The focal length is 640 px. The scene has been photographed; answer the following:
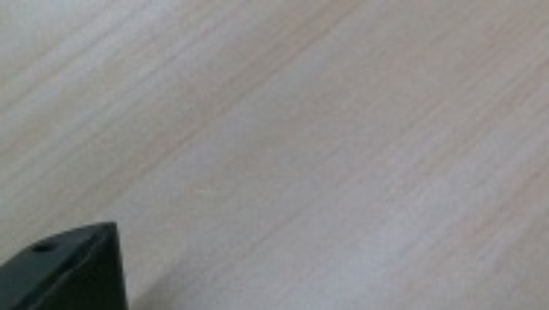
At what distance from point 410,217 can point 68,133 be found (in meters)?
0.071

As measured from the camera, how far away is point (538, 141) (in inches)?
4.75

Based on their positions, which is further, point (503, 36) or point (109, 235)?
point (503, 36)

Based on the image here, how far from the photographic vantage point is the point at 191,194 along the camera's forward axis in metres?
0.124

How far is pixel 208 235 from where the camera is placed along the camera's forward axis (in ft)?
0.389

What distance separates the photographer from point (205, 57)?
0.141 metres

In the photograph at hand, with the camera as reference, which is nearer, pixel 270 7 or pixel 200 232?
pixel 200 232

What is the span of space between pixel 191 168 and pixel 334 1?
2.03 inches

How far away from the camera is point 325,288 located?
0.110 metres

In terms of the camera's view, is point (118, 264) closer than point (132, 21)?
Yes

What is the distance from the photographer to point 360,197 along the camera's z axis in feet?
0.390

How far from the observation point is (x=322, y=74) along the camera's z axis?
0.445 ft

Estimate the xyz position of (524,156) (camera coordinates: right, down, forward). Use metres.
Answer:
(0.049, 0.000, 0.119)

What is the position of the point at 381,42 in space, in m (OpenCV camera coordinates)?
(0.024, -0.024, 0.139)

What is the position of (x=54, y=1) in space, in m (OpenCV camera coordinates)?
(-0.049, -0.034, 0.153)

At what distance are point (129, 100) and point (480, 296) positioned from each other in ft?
0.264

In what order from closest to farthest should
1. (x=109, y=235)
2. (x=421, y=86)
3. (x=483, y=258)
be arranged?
(x=109, y=235) < (x=483, y=258) < (x=421, y=86)

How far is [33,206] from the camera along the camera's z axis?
0.126 meters

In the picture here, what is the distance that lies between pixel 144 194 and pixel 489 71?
0.075 metres

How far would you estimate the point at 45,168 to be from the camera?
0.130 meters

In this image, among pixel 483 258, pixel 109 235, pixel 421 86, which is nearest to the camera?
pixel 109 235

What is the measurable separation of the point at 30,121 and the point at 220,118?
0.127ft
